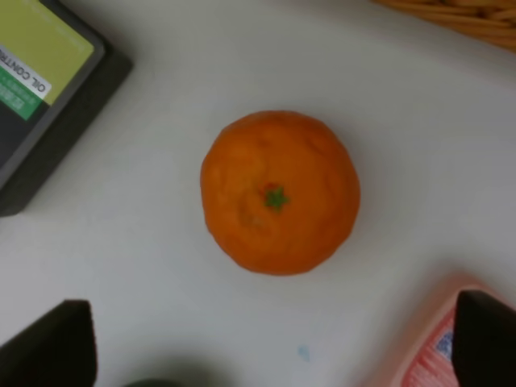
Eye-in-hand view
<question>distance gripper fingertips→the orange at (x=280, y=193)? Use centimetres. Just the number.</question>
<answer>7.8</answer>
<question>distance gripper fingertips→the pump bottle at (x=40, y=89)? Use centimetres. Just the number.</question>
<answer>15.6</answer>
